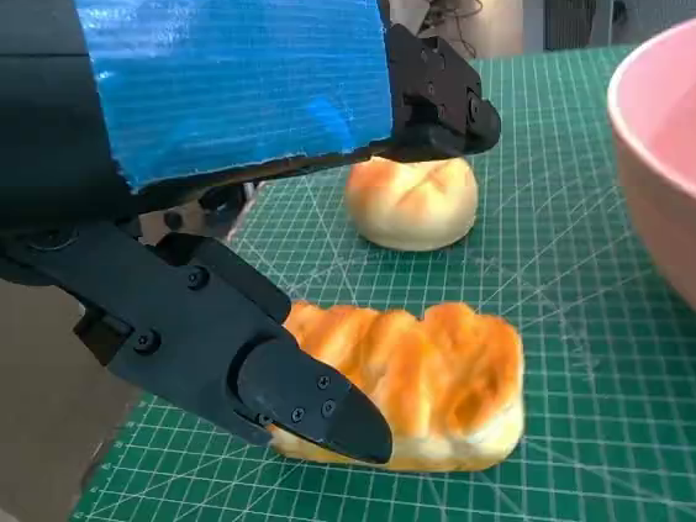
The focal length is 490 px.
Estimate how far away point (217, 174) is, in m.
0.066
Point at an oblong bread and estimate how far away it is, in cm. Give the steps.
Position in the image: (415, 379)
Endpoints: (404, 470), (405, 311)
Size in pixels = √((405 − 404)² + (470 − 311)²) = 159 px
Real size ≈ 5.5 cm
Depth = focal length × real size ÷ size in pixels = 490 × 5.5 ÷ 159 = 16.9 cm
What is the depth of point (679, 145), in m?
0.239
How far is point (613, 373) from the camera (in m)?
0.201
